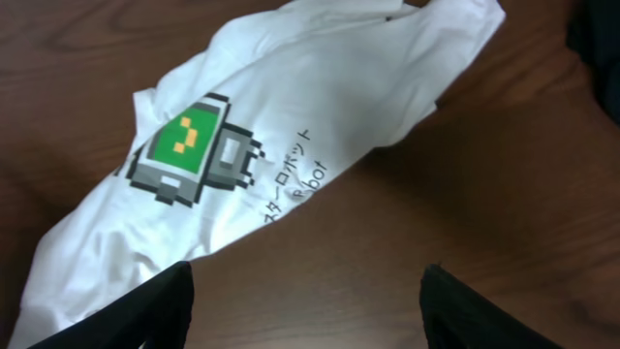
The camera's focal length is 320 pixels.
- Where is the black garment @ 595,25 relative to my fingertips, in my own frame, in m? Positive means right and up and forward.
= (+0.265, +0.075, +0.249)
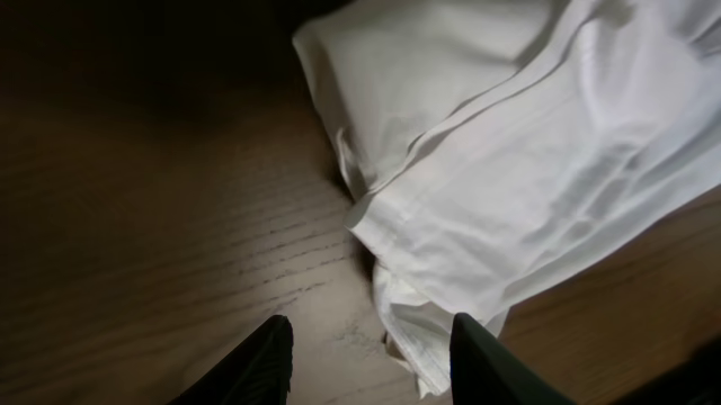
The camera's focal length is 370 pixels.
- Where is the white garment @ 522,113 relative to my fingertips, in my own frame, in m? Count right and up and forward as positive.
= (+0.067, +0.039, +0.084)
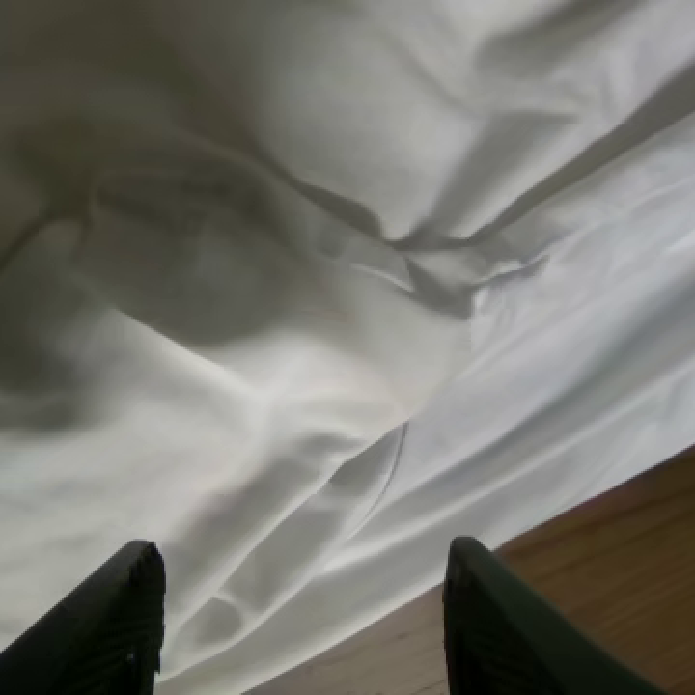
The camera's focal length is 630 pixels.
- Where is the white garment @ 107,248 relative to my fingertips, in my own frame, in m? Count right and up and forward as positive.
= (-0.041, +0.031, +0.066)
